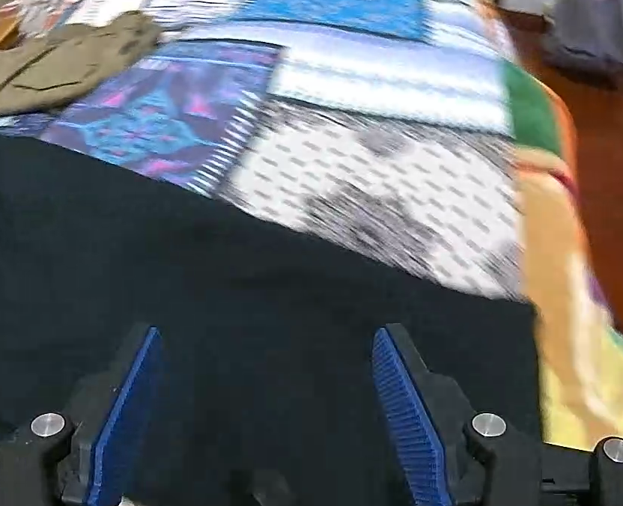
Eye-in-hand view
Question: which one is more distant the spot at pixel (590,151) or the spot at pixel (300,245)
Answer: The spot at pixel (590,151).

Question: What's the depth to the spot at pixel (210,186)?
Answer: 32.7cm.

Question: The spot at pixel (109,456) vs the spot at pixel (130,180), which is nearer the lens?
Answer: The spot at pixel (109,456).

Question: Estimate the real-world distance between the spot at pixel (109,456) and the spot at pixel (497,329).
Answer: 25.9cm.

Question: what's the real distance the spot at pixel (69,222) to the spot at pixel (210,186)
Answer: 10.7cm.

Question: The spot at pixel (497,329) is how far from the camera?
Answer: 27.6cm.

